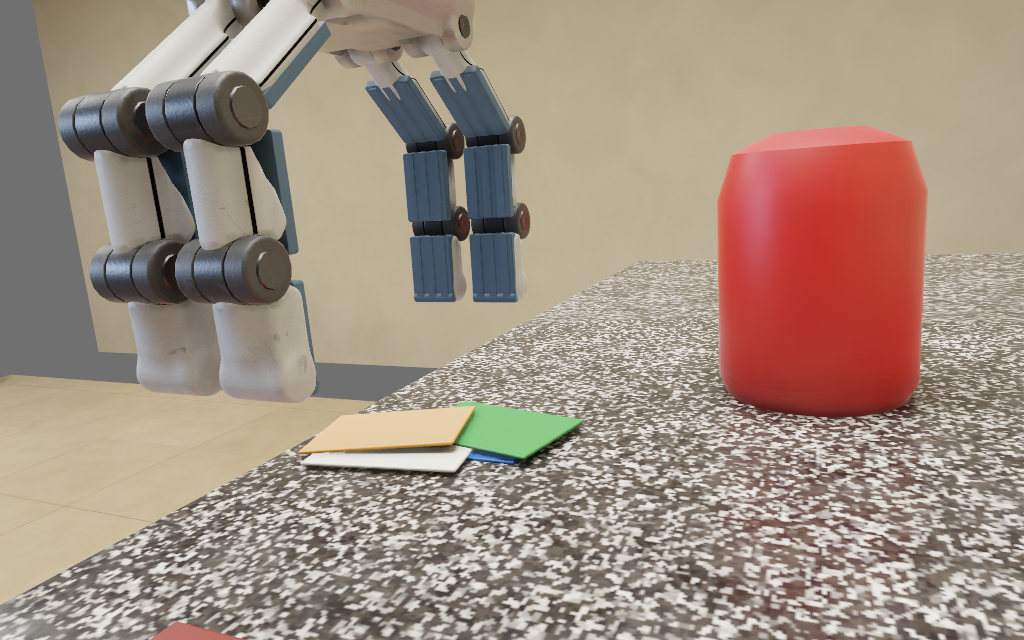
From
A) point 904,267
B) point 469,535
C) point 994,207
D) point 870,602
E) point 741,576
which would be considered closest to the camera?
point 870,602

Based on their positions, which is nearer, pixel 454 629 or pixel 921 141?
pixel 454 629

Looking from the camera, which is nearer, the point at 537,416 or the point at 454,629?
the point at 454,629

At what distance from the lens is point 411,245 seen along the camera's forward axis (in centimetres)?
29.1

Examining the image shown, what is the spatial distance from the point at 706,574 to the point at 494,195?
0.232m

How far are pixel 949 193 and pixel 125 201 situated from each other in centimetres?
359.7

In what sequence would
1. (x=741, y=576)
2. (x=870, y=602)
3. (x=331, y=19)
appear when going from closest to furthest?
(x=331, y=19) < (x=870, y=602) < (x=741, y=576)

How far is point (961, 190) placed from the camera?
3.057m

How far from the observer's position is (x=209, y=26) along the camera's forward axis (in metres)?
0.176

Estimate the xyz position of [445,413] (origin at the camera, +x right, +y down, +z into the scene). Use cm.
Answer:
(-5.9, 8.3, 61.3)

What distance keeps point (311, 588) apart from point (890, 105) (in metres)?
3.445

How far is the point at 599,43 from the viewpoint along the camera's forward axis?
3.550 metres

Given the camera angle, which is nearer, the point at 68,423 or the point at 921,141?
the point at 921,141

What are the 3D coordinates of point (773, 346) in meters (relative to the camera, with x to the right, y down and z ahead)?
(0.219, 0.022, 0.580)

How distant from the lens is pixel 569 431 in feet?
1.922

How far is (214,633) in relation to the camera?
0.220 m

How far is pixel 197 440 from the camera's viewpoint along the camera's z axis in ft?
10.907

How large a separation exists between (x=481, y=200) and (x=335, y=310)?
4.458 m

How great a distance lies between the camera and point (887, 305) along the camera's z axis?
0.551 m

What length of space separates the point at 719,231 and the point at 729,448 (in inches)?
8.11

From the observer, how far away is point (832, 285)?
548 millimetres

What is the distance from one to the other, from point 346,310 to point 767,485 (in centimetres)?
427.6

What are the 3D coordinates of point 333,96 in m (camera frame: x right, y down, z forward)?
(-1.095, -1.371, 4.250)
